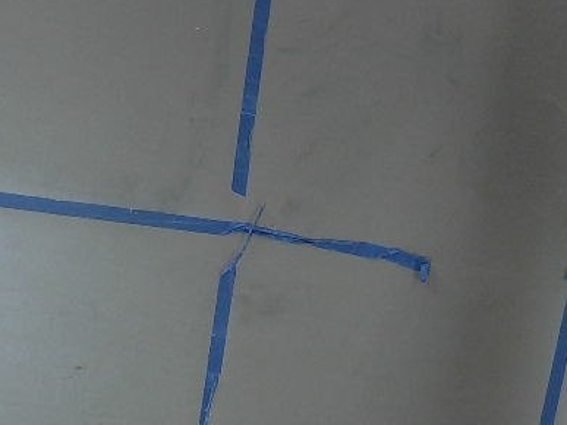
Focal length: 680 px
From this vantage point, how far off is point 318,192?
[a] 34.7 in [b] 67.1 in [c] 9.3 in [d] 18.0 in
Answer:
d
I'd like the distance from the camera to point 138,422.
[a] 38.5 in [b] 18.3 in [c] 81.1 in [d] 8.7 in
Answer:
b
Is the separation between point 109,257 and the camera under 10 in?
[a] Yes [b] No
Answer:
b
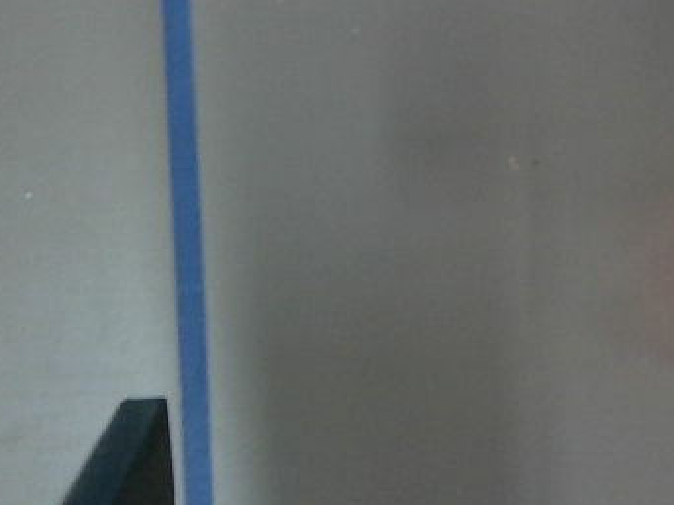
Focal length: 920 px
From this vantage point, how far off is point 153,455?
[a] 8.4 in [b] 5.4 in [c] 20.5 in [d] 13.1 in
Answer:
b
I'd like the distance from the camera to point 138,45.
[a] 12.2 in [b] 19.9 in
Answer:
a
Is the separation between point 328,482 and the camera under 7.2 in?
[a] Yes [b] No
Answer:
b
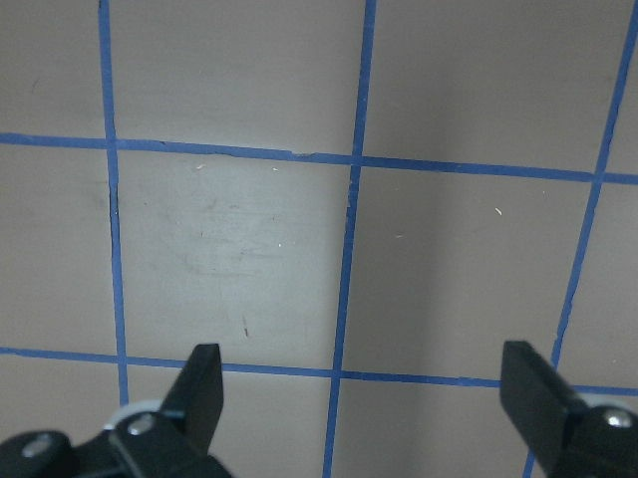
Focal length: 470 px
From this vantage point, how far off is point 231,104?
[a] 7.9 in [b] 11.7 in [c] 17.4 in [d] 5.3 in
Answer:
c
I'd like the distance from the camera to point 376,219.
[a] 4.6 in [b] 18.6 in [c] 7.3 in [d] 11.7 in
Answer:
b
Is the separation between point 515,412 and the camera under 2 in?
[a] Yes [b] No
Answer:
b
